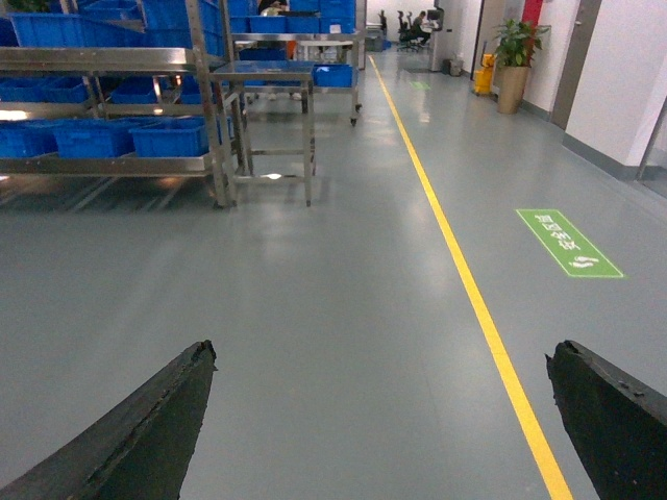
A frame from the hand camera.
more distant of the spot at (643, 389) / the spot at (479, 408) = the spot at (479, 408)
the spot at (423, 385)/the spot at (589, 248) farther from lens = the spot at (589, 248)
viewer distance to the spot at (104, 443) = 0.07 meters
nearer item, the spot at (147, 391) vs the spot at (42, 45) = the spot at (147, 391)
spatial distance the spot at (589, 248) to the spot at (479, 408) = 1.36 meters
est. distance the spot at (423, 385) to the spot at (643, 389) = 1.39 meters
